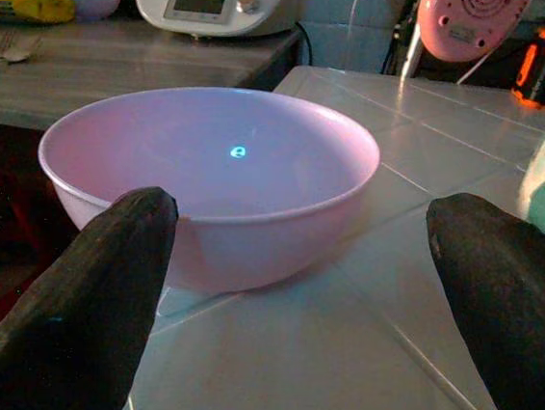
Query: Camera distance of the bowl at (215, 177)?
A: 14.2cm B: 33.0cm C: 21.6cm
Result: C
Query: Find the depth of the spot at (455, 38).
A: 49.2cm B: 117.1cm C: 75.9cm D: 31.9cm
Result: A
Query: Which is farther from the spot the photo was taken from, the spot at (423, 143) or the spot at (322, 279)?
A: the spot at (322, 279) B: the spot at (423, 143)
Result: B
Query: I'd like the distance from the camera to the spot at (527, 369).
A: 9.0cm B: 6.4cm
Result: B
